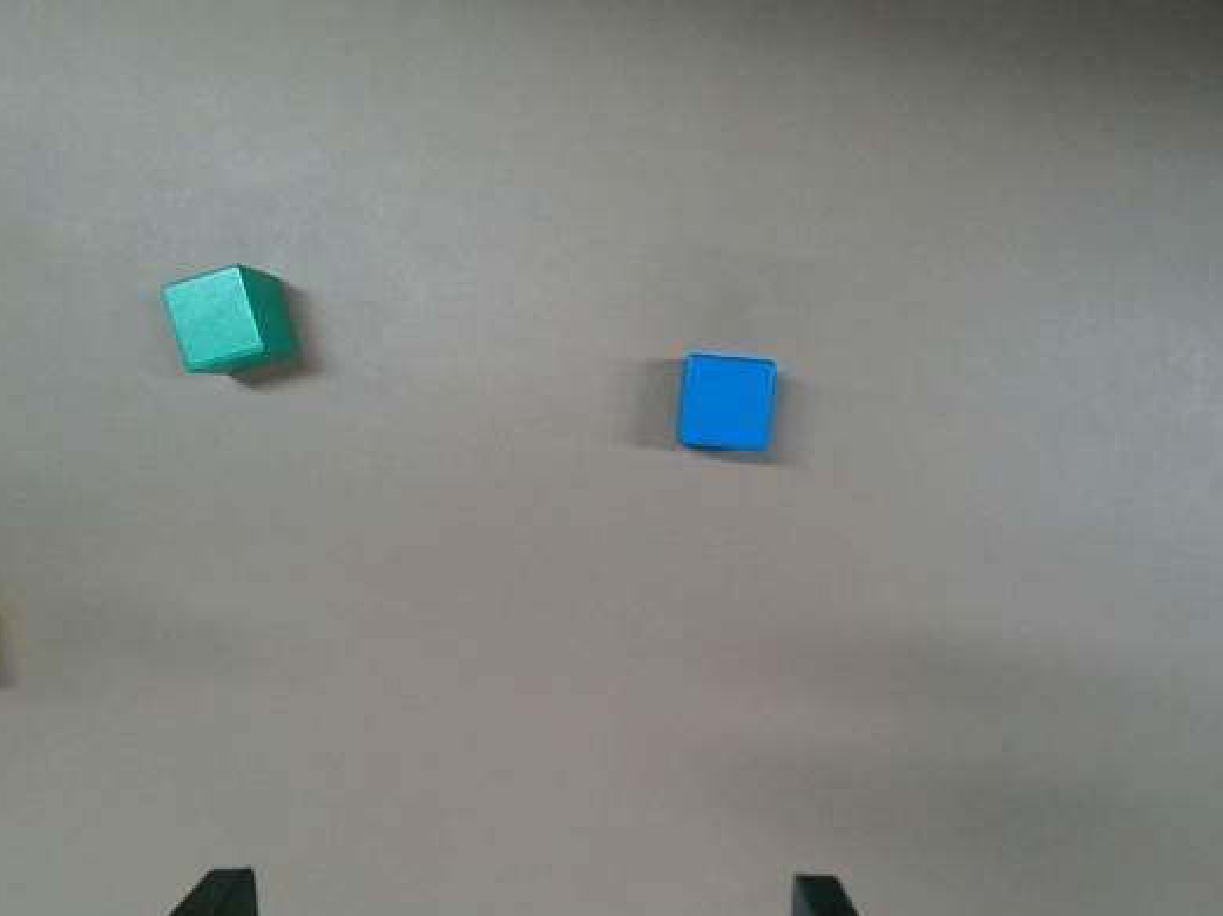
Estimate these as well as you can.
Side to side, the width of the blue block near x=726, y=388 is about 50 millimeters.
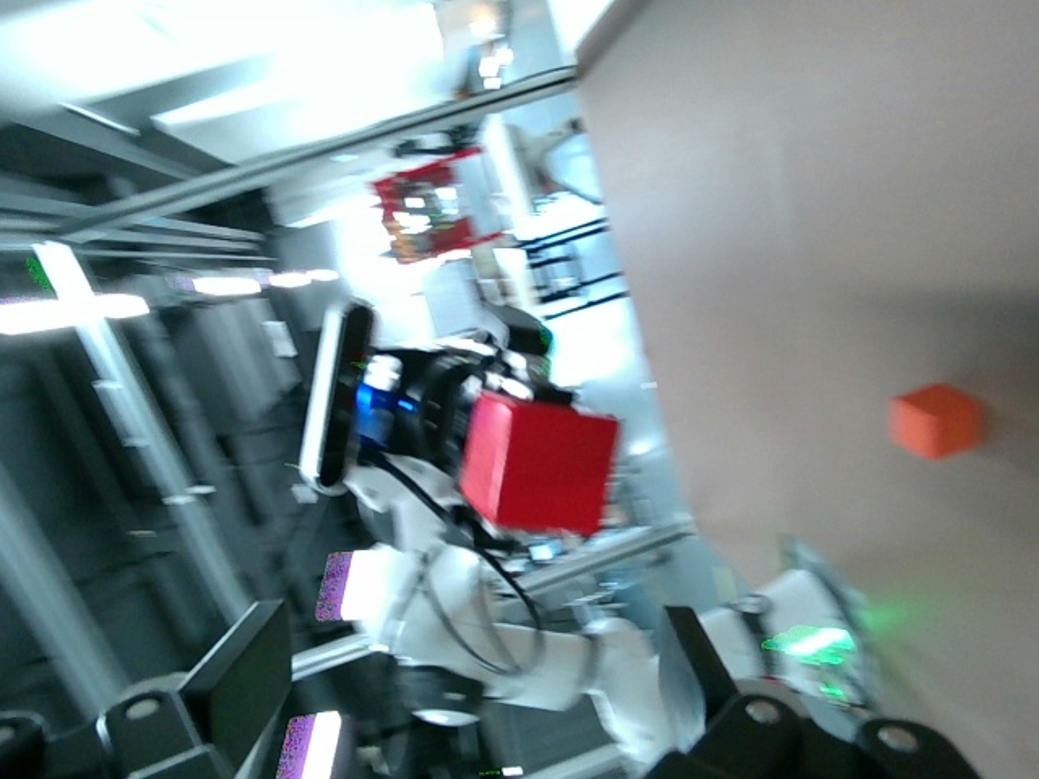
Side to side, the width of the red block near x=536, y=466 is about 53 millimeters.
